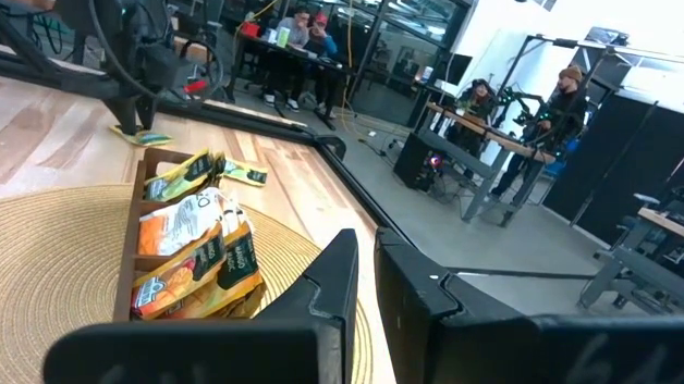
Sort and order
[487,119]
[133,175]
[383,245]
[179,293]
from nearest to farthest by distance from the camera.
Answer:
[383,245], [179,293], [133,175], [487,119]

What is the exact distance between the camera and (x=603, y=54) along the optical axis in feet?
11.845

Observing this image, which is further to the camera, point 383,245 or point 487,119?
point 487,119

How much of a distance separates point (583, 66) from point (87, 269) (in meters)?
4.517

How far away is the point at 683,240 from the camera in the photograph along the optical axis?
2215mm

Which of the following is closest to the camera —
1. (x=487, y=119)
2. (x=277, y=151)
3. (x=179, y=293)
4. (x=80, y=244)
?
(x=179, y=293)

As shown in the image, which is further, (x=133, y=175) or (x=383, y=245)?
(x=133, y=175)

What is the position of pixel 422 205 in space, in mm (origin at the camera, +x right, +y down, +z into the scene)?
(733, 119, 3268)

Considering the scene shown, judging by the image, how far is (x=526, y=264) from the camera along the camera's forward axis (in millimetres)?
2926

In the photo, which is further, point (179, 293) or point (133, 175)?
point (133, 175)

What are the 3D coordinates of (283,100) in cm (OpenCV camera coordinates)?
(-73.0, -114.4, 441.7)

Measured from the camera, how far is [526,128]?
11.283 feet

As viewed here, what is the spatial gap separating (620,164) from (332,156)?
451.9cm

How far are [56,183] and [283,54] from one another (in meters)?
4.024

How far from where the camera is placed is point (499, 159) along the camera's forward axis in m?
3.338

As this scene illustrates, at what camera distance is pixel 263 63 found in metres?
4.131

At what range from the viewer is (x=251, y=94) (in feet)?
13.818

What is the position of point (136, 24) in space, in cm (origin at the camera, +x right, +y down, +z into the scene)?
(-25.4, -20.7, 42.9)

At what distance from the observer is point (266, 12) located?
391.0 cm

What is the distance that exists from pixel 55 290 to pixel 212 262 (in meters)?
0.148

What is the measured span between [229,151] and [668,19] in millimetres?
4903

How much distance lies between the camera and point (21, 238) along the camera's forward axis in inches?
11.39

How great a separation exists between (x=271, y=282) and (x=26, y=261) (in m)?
0.198
